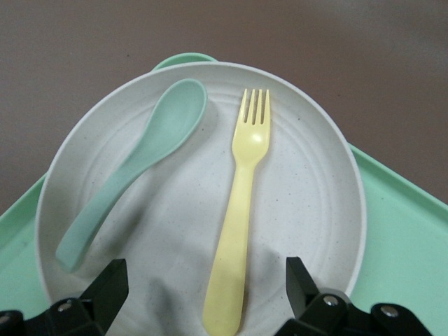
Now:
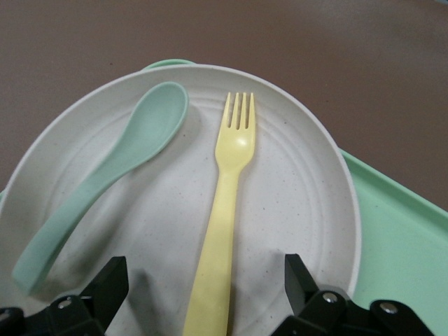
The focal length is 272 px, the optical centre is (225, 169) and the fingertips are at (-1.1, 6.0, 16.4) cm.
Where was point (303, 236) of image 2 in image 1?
[313, 226]
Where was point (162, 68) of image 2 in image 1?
[181, 65]
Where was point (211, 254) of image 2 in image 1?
[228, 241]
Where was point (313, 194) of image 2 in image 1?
[324, 188]
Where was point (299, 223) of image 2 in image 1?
[310, 214]
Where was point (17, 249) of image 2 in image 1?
[58, 233]
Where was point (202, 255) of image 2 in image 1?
[220, 241]
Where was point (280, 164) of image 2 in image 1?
[293, 158]
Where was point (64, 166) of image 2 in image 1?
[93, 158]
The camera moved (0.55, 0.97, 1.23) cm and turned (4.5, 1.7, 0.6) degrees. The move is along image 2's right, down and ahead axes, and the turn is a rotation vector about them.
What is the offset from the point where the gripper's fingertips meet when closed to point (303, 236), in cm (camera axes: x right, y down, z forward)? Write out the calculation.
In image 1: (313, 226)
Lens distortion: small
Corrected for the turn = (313, 226) rotated by (-4.5, -1.7, -0.6) degrees = (307, 247)
Disparity in y = 247 - 236 = 11 px
Pixels from centre = 247 - 169 = 78 px
Depth = (focal length * move down - pixels from centre * move ahead) / disparity = (272 * 0.97 - 78 * 1.23) / 11 = (263.84 - 95.94) / 11 = 167.9 / 11 = 15.3 cm
Right of the camera = (x - centre x) * depth / focal length = (303 - 225) * 15.3 / 272 = 4.4 cm
Down from the camera = (y - centre y) * depth / focal length = (236 - 169) * 15.3 / 272 = 3.8 cm
From the fingertips = (right, down, depth) - fingertips = (4.4, 3.8, 15.3) - (-1.1, 6.0, 16.4) = (5.5, -2.2, -1.1) cm
Would the fingertips close on that exact spot? no
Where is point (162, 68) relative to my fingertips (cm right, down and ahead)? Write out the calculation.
In image 1: (181, 65)
Lens distortion: small
Corrected for the turn = (181, 65) rotated by (-4.5, -1.7, -0.6) degrees = (173, 89)
Disparity in y = 89 - 68 = 21 px
Pixels from centre = 89 - 169 = -80 px
Depth = (focal length * move down - pixels from centre * move ahead) / disparity = (272 * 0.97 - (-80) * 1.23) / 21 = (263.84 - (-98.4)) / 21 = 362.24 / 21 = 17.2 cm
Right of the camera = (x - centre x) * depth / focal length = (162 - 225) * 17.2 / 272 = -4.0 cm
Down from the camera = (y - centre y) * depth / focal length = (68 - 169) * 17.2 / 272 = -6.4 cm
From the fingertips = (right, down, depth) - fingertips = (-4.0, -6.4, 17.2) - (-1.1, 6.0, 16.4) = (-2.9, -12.4, 0.8) cm
Would the fingertips close on that exact spot? no
